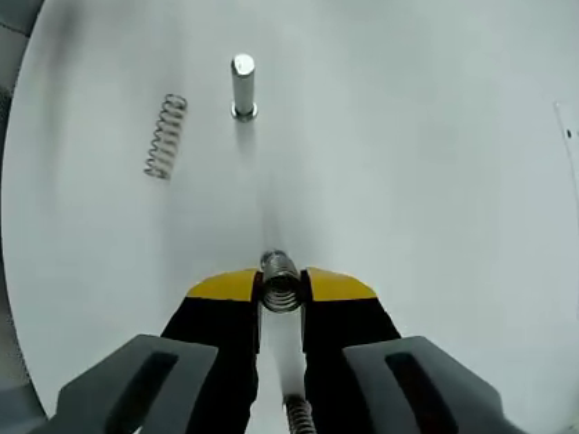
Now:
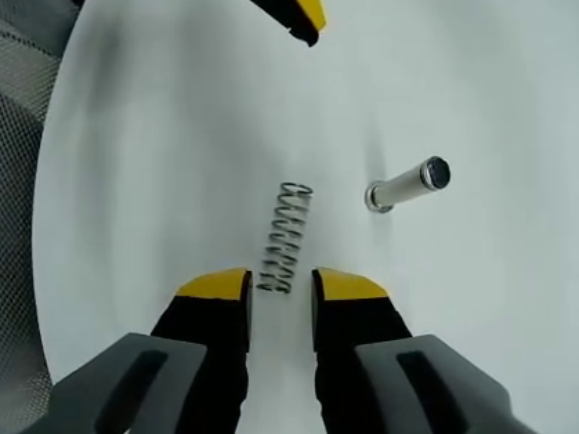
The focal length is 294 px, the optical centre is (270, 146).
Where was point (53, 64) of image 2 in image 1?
[22, 40]
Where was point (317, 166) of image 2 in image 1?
[197, 89]
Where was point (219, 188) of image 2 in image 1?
[129, 108]
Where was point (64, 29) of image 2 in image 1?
[35, 14]
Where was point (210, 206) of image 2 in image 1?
[123, 121]
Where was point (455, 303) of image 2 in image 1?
[323, 204]
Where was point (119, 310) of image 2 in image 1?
[59, 204]
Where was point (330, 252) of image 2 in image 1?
[204, 150]
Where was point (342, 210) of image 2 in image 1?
[214, 119]
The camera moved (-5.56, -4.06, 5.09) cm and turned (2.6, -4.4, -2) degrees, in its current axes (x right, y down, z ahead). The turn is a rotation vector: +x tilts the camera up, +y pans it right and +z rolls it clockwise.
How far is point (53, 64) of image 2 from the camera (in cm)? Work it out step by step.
Match in image 1: (22, 40)
Lens distortion: too large to triangulate
Depth ~ 18.4 cm
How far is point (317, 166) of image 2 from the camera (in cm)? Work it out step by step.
Match in image 1: (197, 89)
Lens distortion: small
Corrected for the turn = (197, 89) rotated by (-2.6, 4.4, 2) degrees = (223, 101)
Disparity in x = 223 - 317 = -94 px
Pixels from centre = 223 - 270 = -47 px
Depth = (focal length * move right - pixels from centre * move ahead) / disparity = (294 * (-5.56) - (-47) * 5.09) / (-94) = (-1634.64 - (-239.23)) / (-94) = -1395.41 / (-94) = 14.8 cm
